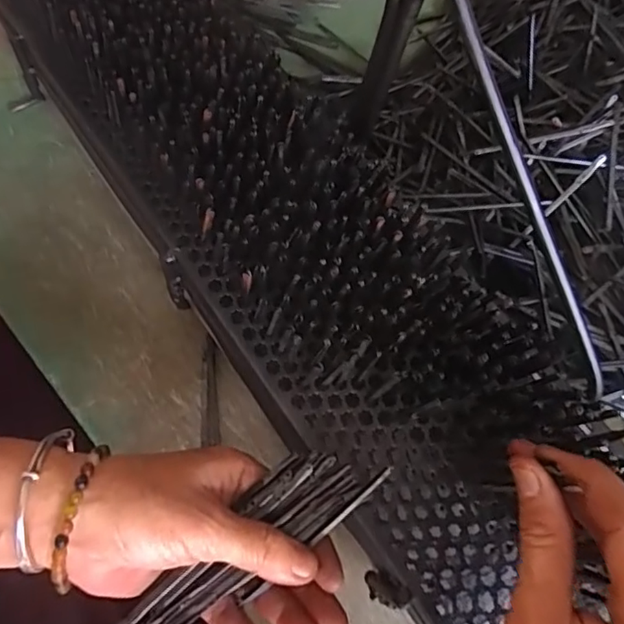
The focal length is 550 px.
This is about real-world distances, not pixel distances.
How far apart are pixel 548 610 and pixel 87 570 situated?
0.622 feet

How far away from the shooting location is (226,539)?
0.262m

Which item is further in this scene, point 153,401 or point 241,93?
point 153,401

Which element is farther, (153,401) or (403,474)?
(153,401)

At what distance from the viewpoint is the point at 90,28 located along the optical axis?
33.5 centimetres

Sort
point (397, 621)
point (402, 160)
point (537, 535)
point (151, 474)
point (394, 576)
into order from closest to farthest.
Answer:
point (537, 535) < point (151, 474) < point (394, 576) < point (397, 621) < point (402, 160)

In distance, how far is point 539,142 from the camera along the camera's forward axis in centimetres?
40.8

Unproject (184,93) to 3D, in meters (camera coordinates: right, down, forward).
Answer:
(-0.081, -0.139, 0.324)

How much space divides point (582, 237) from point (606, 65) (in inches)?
6.42

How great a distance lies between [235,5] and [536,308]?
382mm

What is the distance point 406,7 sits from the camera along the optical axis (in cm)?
25.5

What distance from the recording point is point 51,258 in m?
0.406

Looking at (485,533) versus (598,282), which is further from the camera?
(598,282)

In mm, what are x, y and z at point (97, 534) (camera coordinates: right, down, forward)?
(-94, 93, 251)

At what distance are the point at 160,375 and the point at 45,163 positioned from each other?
0.202 m

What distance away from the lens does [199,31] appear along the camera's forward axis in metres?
0.341

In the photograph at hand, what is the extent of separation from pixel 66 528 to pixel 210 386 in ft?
0.489

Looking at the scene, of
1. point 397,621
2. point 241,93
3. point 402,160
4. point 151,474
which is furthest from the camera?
point 402,160

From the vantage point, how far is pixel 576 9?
1.562 ft

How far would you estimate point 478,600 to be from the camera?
0.969 ft

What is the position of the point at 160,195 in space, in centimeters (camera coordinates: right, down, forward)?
(-9.8, -7.7, 34.0)

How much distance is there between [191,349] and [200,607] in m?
0.166

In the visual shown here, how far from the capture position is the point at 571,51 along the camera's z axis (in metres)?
0.462
